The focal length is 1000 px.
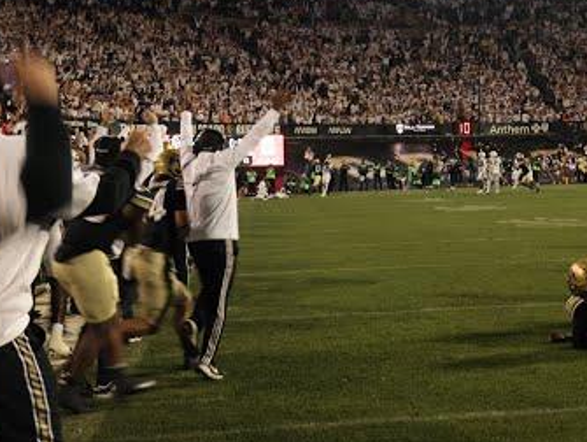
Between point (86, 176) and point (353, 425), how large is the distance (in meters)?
2.49

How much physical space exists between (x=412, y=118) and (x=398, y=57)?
5.43 meters

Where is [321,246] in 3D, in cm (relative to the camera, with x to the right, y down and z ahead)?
(47, 42, 1677)

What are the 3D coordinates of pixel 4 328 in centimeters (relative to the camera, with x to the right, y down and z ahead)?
(-102, 38, 363)

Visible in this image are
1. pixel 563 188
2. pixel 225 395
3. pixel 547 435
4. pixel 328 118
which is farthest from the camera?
pixel 328 118

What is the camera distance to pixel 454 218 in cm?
2196

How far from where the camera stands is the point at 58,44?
40454 millimetres

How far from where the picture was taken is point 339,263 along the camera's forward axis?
14.1 m

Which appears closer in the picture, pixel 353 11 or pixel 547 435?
pixel 547 435

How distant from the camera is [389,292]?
1131 centimetres

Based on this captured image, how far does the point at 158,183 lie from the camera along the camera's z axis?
855 cm

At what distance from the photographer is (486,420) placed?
19.4 feet

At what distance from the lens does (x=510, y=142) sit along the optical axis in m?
45.8

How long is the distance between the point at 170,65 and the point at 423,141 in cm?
1179

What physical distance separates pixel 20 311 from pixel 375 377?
389 centimetres

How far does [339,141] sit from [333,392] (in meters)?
37.8

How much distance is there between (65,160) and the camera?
2.31 metres

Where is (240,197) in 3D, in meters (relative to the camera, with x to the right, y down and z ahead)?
(-2.02, -0.92, 38.85)

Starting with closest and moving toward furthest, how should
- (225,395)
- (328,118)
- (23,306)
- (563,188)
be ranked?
(23,306) → (225,395) → (563,188) → (328,118)

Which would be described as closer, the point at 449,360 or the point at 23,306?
the point at 23,306

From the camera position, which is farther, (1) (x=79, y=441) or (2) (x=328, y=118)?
(2) (x=328, y=118)

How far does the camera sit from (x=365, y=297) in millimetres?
11005

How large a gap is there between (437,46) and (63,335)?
4299 centimetres
